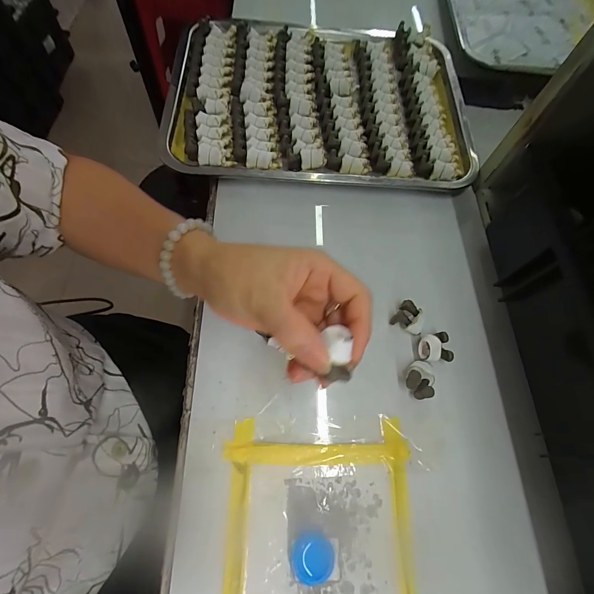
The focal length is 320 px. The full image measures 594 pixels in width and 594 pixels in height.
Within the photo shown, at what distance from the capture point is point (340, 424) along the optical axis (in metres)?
0.265

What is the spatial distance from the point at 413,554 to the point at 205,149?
15.63 inches

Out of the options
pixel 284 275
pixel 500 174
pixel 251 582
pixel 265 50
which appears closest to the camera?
pixel 284 275

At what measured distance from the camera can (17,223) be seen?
23.4cm

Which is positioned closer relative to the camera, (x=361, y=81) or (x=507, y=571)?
(x=507, y=571)

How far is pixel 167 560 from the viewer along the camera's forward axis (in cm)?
22.8

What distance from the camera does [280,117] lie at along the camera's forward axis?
1.220 ft

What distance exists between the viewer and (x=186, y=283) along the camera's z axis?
236 millimetres

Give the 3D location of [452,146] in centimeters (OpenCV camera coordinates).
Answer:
(17.6, -17.0, 36.8)

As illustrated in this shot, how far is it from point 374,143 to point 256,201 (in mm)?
146

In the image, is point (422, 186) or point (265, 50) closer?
point (422, 186)

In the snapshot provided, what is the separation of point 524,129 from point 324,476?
0.346 meters

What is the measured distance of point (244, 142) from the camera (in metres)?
0.344

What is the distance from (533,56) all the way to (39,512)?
71.4 cm

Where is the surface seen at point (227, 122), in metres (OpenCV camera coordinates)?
(-0.079, -0.199, 0.370)

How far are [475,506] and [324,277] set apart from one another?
0.222m

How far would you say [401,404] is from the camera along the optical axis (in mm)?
277

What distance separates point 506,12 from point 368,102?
0.318 meters

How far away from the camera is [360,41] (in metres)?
0.424

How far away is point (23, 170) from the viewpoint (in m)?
0.236

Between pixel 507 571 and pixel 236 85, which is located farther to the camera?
pixel 236 85

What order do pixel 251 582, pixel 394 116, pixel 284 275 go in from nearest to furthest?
pixel 284 275
pixel 251 582
pixel 394 116

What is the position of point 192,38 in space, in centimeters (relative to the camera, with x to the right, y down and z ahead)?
(-13.4, -33.2, 41.7)
